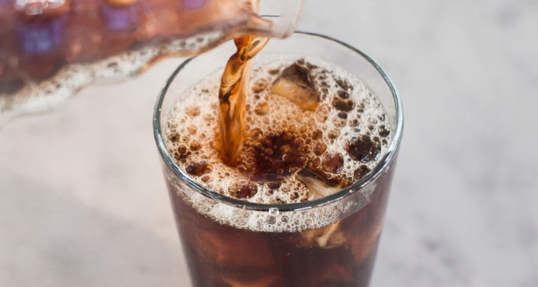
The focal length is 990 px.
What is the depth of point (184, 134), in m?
0.369
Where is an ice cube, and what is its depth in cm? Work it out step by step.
Position in the image: (297, 87)
Edge pixels: (282, 72), (316, 106)
Size in pixels = √((316 - 282)² + (106 - 72)²) = 48 px
Actual size ≈ 1.9 cm
Distance from the camera = focal length × actual size / size in pixels = 990 × 1.9 / 48 = 39.2 cm
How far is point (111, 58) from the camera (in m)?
0.298
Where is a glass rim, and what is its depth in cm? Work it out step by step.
Position in the image: (297, 205)
Edge pixels: (162, 157), (400, 136)
Size in pixels = √((400 - 162)² + (157 - 136)²) = 239 px
Actual size ≈ 7.9 cm
Distance from the camera = focal length × actual size / size in pixels = 990 × 7.9 / 239 = 32.7 cm
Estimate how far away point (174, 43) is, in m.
0.300
